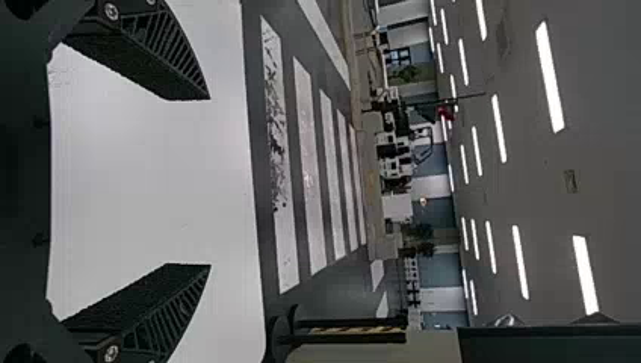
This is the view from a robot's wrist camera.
[request] Is it more than 0.3 meters from the camera to the surface at x=195, y=203? Write 1 for yes and 0 for no.
[reply] 1
[request] how far between the surface at x=436, y=250 and the surface at x=346, y=345
[reply] They're about 12.68 meters apart.
[request] Order the surface at x=212, y=27 and the surface at x=371, y=341 by distance to the camera: which is closest?
[reply] Going with the surface at x=212, y=27.
